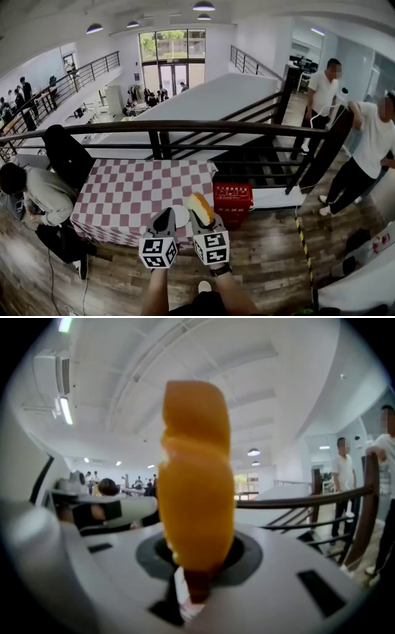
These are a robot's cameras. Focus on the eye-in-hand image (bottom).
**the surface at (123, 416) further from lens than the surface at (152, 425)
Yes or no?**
No.

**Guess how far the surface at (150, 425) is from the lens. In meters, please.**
3.21m.

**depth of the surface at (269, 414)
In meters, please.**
2.64m.

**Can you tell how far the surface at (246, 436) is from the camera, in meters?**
4.15m.

